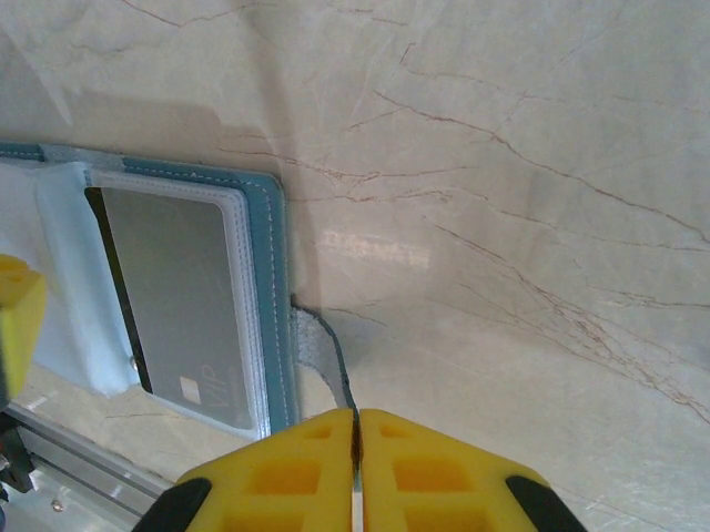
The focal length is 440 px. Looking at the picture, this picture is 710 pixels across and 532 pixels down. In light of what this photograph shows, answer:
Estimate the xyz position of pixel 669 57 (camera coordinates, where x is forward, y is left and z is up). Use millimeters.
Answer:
(74, -55, 36)

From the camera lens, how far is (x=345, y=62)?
0.10m

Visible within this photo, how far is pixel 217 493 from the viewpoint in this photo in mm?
59

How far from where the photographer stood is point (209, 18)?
108 millimetres

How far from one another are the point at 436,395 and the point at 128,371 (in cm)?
12.6

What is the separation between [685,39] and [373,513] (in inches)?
3.50

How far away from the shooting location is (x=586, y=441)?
11.1cm

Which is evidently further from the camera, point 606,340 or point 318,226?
point 318,226

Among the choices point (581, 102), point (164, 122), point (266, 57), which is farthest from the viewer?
point (164, 122)

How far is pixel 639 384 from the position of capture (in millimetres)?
99

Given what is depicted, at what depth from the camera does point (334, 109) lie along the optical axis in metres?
0.10

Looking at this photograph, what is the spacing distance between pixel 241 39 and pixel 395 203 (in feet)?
0.18

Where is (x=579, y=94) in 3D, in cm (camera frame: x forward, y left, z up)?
(8.2, -4.3, 3.3)

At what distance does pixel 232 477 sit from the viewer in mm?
64

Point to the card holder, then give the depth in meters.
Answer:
(274, 288), 0.129 meters

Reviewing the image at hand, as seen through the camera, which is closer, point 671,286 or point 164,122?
point 671,286

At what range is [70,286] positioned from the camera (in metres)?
0.15

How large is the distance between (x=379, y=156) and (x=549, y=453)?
91 millimetres
